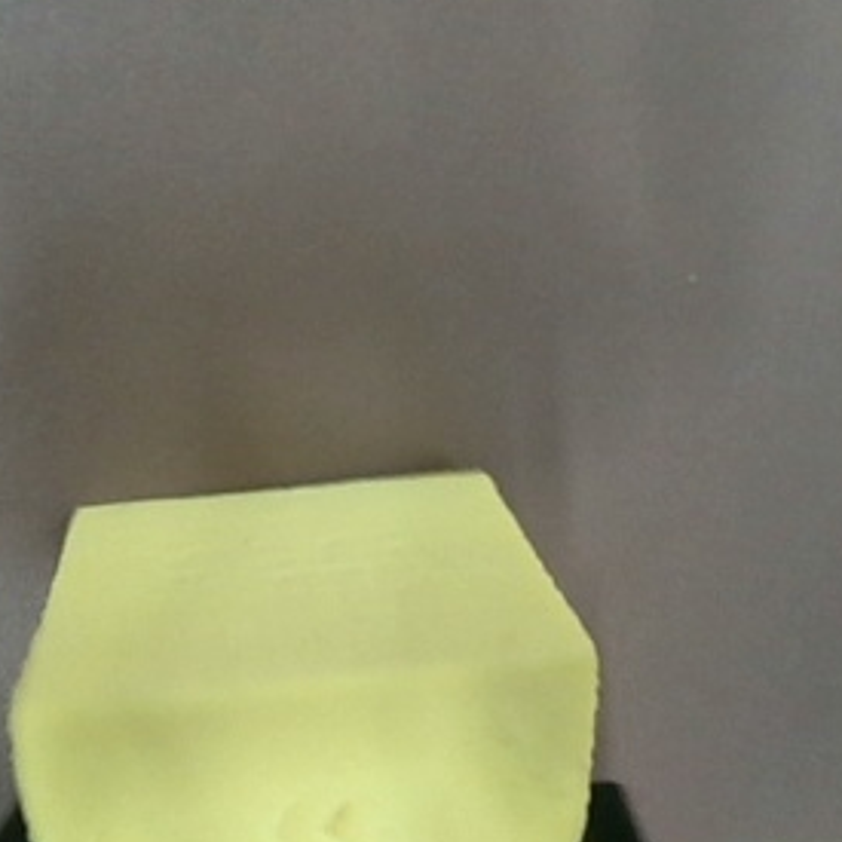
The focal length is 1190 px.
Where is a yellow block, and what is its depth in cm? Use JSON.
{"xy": [304, 708], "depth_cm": 12.2}
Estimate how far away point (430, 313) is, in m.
0.18
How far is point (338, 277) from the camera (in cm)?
17.4
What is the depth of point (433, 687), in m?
0.12
